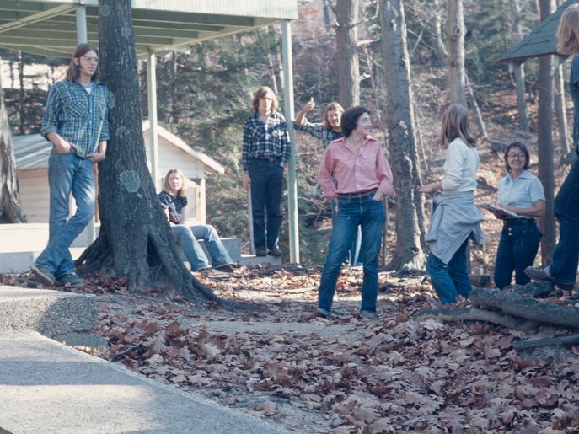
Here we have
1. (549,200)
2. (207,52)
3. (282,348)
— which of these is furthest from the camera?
(207,52)

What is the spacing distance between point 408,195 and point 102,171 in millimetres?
5975

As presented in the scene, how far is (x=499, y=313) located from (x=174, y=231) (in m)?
6.00

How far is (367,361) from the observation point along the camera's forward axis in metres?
6.76

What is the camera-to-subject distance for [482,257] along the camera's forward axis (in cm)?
2706

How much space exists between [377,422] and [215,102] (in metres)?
23.9

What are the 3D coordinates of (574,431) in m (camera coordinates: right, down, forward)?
(1.69, 1.27, 5.33)

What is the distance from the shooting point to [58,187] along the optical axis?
882 centimetres

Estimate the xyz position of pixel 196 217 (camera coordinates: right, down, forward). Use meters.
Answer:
(-2.48, 0.00, 24.16)

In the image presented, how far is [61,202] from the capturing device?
887cm

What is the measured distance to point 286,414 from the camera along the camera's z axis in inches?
215

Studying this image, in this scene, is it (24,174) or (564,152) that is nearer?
(24,174)

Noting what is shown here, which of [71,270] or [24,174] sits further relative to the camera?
[24,174]

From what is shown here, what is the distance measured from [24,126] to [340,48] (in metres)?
16.0

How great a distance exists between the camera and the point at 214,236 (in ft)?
42.0

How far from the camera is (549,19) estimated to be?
13.2 meters

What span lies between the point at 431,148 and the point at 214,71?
9529mm

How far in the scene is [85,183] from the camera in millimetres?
8966

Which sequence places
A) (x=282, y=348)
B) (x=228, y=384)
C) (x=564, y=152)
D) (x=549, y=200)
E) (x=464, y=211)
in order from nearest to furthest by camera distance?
(x=228, y=384)
(x=282, y=348)
(x=464, y=211)
(x=549, y=200)
(x=564, y=152)

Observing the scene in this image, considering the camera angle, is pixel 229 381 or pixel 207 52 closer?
pixel 229 381

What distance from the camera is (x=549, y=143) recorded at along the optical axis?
2271 centimetres

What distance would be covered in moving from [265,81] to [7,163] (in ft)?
54.3

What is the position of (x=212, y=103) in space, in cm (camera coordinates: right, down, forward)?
(-245, -363, 2878)
